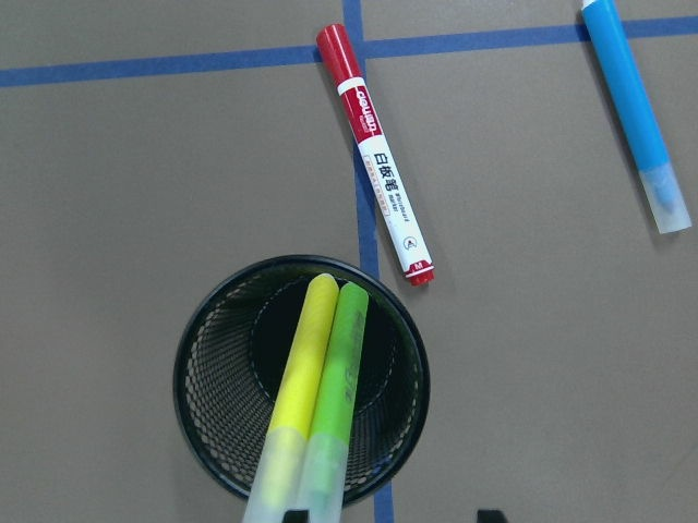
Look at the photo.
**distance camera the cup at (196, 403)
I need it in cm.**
That's 18.6 centimetres.

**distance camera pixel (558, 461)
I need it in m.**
Estimated at 0.265 metres.

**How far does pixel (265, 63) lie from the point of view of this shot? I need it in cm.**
27.9 centimetres or so.

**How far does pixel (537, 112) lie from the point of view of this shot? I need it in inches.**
Estimated at 10.8 inches.

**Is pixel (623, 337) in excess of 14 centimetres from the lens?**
Yes.

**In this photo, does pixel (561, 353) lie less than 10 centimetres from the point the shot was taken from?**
No.

